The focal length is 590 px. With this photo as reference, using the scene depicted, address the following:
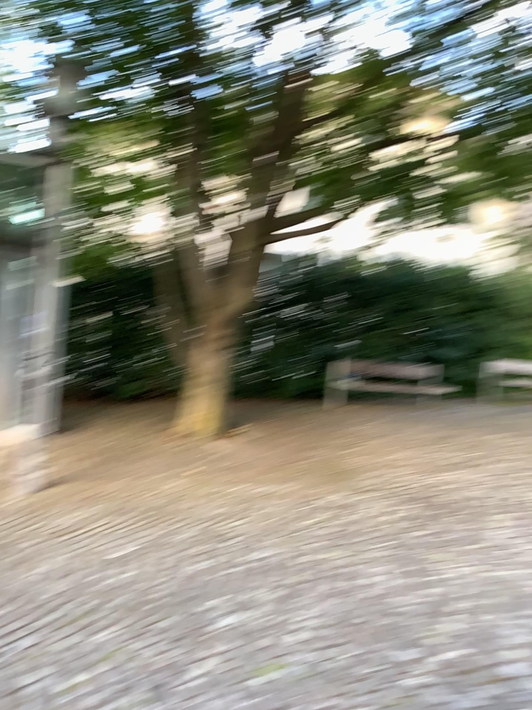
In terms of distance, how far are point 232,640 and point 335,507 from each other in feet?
6.63

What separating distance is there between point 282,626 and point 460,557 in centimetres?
130

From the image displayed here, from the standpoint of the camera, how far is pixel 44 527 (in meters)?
3.86

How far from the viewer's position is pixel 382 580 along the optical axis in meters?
3.03

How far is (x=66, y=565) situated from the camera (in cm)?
321

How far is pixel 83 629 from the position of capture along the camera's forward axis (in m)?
2.49

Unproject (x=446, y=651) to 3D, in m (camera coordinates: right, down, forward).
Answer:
(0.72, 1.21, 2.34)

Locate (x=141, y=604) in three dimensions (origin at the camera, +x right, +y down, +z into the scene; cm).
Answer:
(-57, 120, 273)

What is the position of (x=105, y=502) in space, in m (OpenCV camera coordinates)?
(-1.19, 1.15, 4.38)

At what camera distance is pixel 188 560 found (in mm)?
3285

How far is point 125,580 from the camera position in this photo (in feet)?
9.89

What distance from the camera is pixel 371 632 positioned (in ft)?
8.17

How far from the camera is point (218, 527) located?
388cm

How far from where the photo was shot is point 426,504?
437 centimetres
